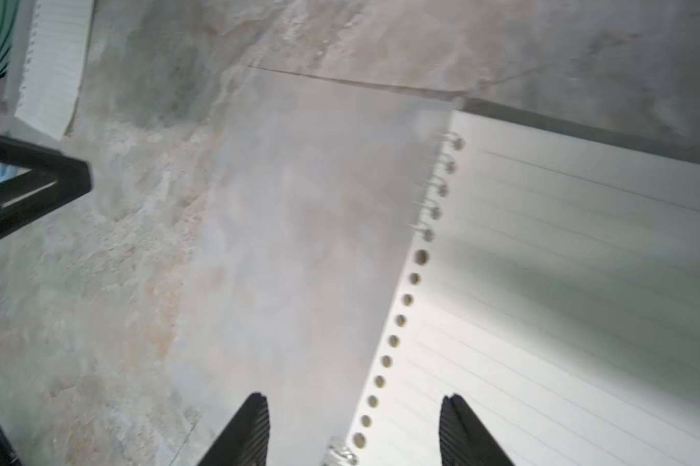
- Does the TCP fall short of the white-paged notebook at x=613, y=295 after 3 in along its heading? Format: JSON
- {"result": false}
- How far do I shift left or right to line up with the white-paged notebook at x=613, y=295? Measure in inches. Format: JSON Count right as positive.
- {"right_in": 3.9}
